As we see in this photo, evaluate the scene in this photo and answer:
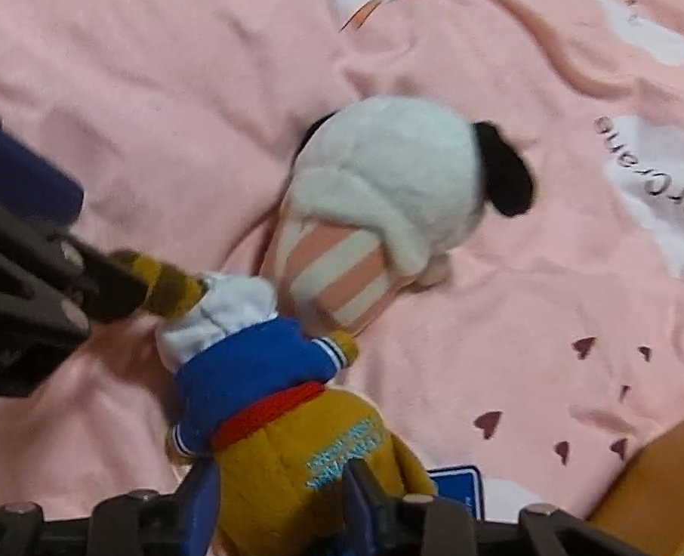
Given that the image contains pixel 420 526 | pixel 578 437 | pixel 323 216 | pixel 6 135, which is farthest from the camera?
pixel 578 437

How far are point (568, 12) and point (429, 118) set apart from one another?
1.066 feet

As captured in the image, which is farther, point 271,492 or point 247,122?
point 247,122

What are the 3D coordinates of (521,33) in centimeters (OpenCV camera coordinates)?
(14.1, -19.0, 39.5)

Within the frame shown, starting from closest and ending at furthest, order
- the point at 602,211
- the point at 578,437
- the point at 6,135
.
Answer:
the point at 6,135 < the point at 578,437 < the point at 602,211

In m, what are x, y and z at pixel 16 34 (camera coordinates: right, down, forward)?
(-0.121, -0.098, 0.177)

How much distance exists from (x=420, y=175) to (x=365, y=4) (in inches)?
6.36

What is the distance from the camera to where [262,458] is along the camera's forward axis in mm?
179

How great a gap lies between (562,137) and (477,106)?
8.9 centimetres

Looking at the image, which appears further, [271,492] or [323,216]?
[323,216]

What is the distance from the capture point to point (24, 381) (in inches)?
3.43

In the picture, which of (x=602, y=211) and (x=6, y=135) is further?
(x=602, y=211)

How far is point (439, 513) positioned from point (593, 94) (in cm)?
44.9

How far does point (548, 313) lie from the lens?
285mm

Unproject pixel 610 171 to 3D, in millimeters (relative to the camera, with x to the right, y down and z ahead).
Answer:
(215, -89, 413)

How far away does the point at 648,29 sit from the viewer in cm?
49.3

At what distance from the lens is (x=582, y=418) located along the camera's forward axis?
0.843ft

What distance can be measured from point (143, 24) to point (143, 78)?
3.0 cm

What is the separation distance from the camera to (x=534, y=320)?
0.913ft

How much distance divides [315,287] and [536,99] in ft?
0.801

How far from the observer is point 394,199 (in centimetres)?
21.5

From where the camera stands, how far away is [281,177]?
0.263 metres

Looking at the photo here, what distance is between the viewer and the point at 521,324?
27.4 cm
